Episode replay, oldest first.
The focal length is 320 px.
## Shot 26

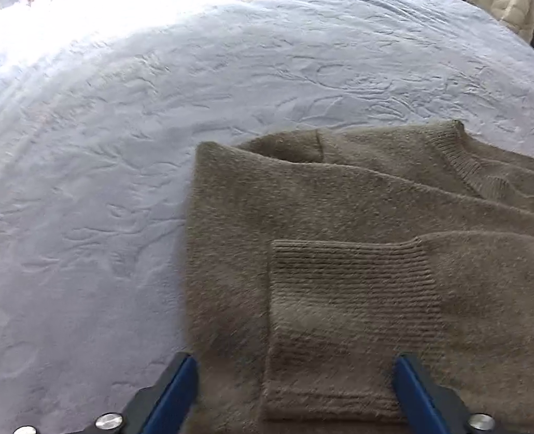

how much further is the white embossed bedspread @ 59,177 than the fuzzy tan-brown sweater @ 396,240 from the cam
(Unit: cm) Approx. 5.8 centimeters.
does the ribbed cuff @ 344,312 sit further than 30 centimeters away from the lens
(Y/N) N.
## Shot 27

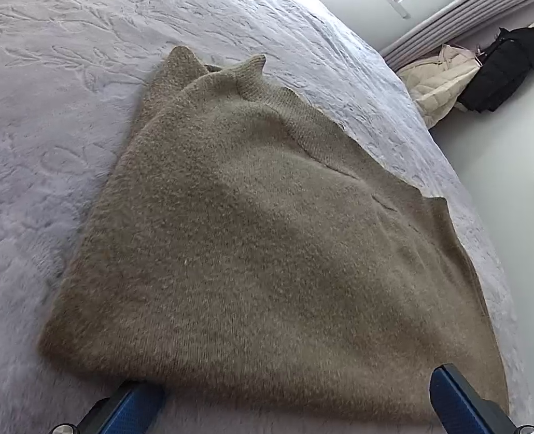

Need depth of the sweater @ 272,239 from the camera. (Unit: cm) Approx. 15.7 centimeters.
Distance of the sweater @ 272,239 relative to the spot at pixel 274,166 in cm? Approx. 5.8 centimeters.
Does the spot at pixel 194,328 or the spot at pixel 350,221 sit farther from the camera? The spot at pixel 350,221.
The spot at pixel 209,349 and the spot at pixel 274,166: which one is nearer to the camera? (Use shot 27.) The spot at pixel 209,349.
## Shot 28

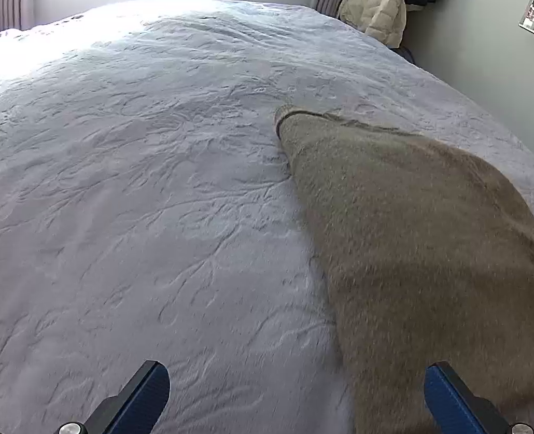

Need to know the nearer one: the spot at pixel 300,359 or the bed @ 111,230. The spot at pixel 300,359.
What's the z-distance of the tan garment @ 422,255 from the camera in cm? Approx. 17.2 centimeters.
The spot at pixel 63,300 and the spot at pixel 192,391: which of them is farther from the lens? The spot at pixel 63,300.
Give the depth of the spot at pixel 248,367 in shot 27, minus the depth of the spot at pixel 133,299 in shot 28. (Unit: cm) -4.8 centimeters.
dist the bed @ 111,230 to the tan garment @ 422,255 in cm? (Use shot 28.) Approx. 19.7 centimeters.
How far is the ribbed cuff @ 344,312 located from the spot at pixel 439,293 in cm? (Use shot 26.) Approx. 4.1 centimeters.
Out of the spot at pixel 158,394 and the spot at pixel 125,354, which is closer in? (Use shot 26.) The spot at pixel 158,394.
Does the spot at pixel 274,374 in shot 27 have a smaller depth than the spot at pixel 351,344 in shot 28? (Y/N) Y.
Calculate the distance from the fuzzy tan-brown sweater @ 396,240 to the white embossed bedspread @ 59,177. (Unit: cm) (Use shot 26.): Approx. 21.8 centimeters.
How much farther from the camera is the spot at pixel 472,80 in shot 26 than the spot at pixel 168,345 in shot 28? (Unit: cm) 13.5 centimeters.
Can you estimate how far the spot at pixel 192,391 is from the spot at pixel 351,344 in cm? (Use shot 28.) Approx. 8.0 centimeters.
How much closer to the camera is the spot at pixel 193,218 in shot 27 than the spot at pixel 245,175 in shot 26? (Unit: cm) 2.6 centimeters.
